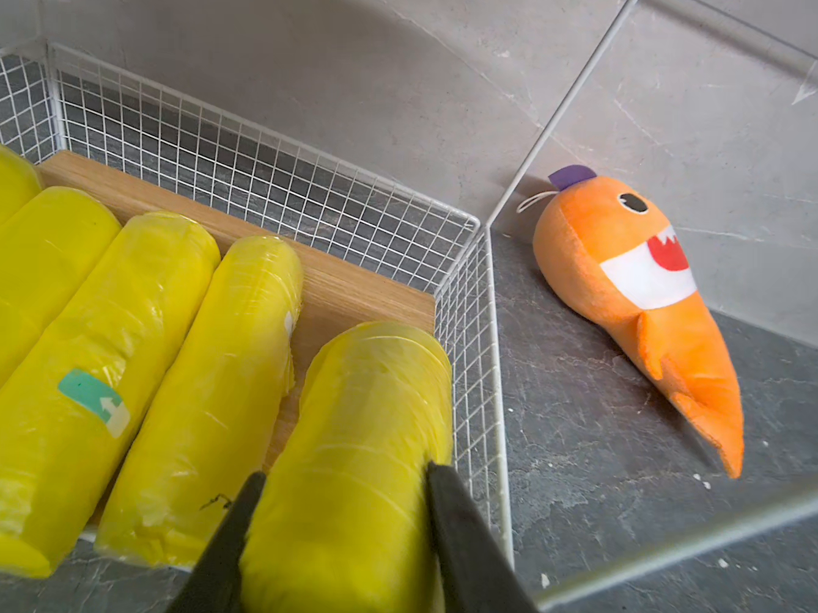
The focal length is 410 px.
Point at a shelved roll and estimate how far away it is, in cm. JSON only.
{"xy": [15, 489], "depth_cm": 12.0}
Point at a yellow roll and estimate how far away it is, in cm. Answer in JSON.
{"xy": [206, 431], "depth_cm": 14.6}
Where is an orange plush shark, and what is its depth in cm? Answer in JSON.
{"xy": [610, 256], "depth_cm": 32.0}
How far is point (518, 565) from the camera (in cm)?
21.3
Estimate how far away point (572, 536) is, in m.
0.233
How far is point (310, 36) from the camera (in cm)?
37.6
